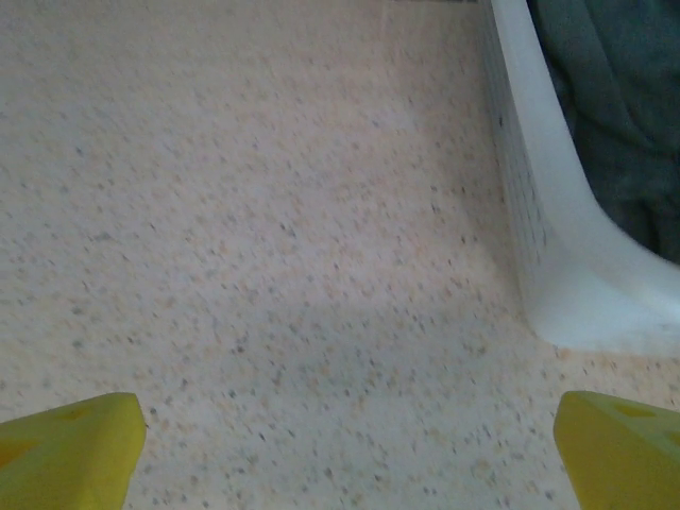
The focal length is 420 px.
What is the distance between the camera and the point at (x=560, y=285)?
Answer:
Approximately 0.150 m
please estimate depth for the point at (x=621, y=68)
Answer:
Approximately 0.163 m
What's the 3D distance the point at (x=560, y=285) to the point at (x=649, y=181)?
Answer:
Approximately 0.065 m
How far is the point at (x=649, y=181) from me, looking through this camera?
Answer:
Approximately 0.168 m
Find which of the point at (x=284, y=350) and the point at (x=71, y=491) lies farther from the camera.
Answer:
The point at (x=284, y=350)
